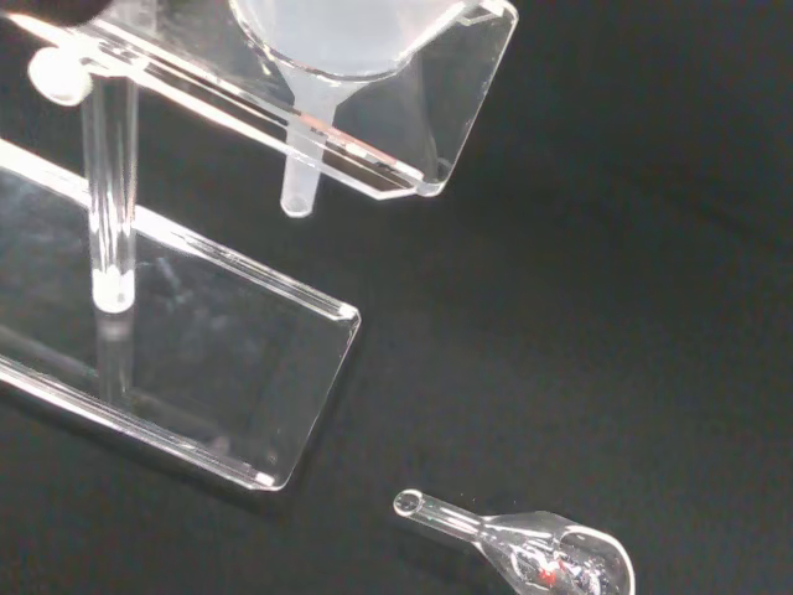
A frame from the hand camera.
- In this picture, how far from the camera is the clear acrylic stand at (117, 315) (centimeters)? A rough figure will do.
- 32 cm
